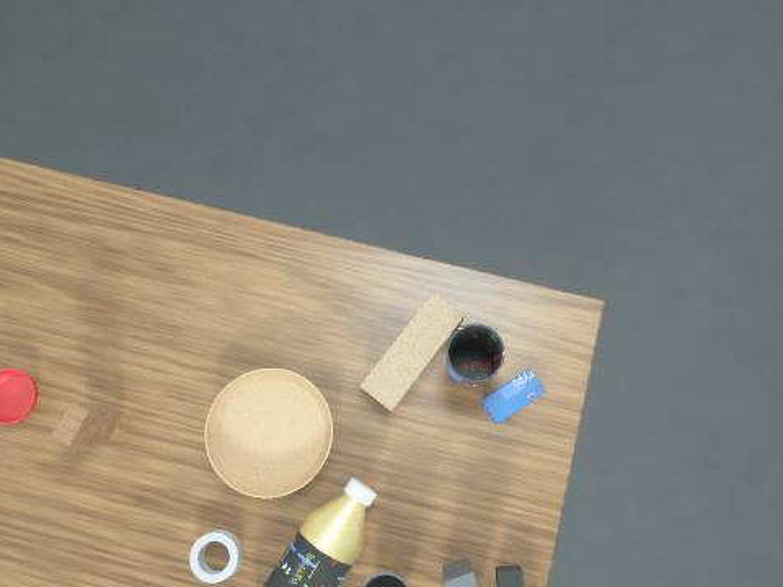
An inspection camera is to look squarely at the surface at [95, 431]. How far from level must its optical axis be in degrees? approximately 0°
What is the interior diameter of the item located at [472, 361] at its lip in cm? approximately 5.1 centimeters
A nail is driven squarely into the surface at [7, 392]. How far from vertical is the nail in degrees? approximately 1°
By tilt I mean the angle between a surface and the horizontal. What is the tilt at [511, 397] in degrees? approximately 0°
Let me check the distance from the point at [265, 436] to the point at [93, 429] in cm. approximately 16.5 centimeters
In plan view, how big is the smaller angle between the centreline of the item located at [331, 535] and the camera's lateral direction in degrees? approximately 57°
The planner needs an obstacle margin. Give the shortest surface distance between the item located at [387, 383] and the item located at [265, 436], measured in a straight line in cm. approximately 3.7 centimeters
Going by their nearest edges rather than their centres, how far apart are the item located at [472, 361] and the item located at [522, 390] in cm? approximately 1.4 centimeters
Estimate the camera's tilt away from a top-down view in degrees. approximately 11°
